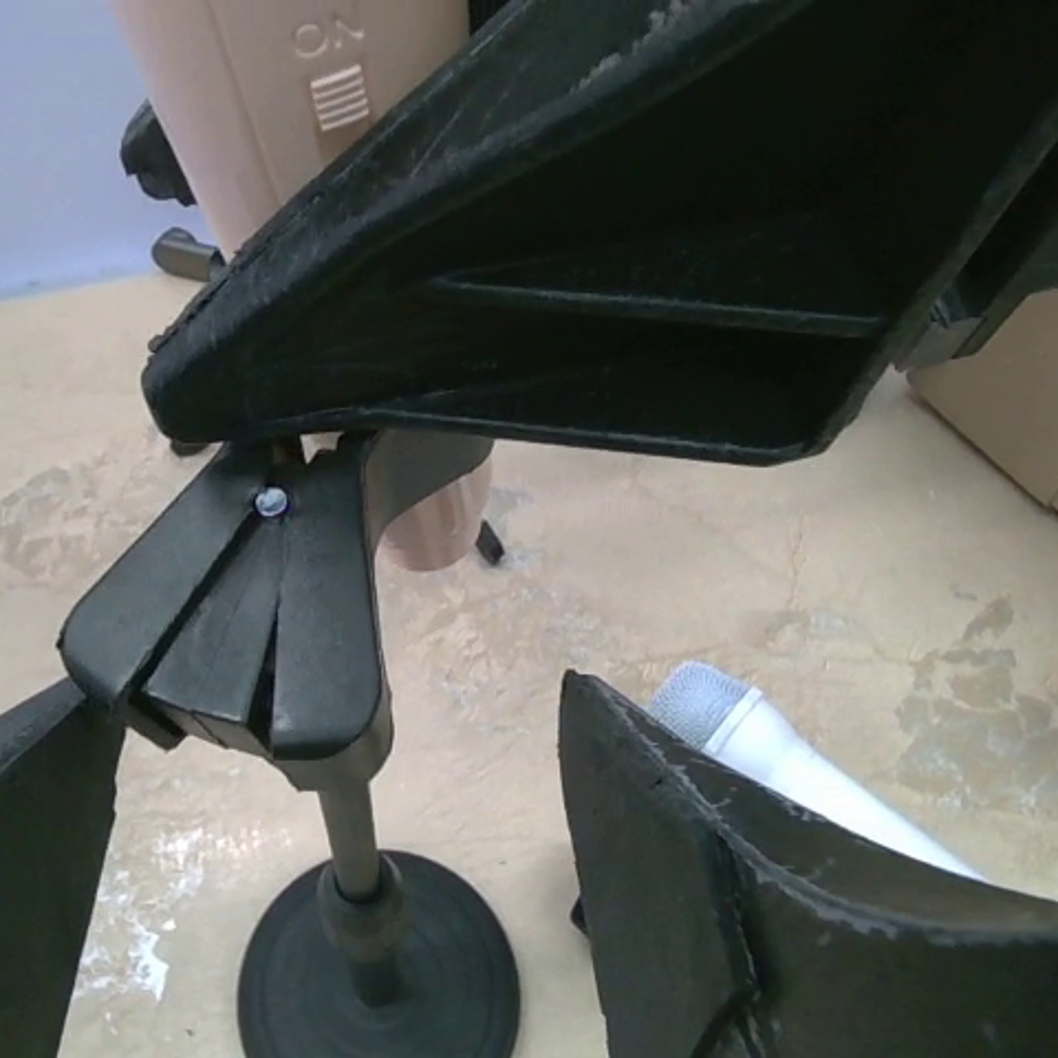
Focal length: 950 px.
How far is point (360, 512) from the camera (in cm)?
11.3
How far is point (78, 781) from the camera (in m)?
0.12
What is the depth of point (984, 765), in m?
0.41
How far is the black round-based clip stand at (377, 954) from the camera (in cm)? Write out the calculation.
Real span ≈ 10.5 cm
Endpoints: (247, 954), (512, 954)
Apparent span = 512 - 247 = 265 px
Depth = focal length × real span / apparent span = 950 × 10.5 / 265 = 37.6 cm
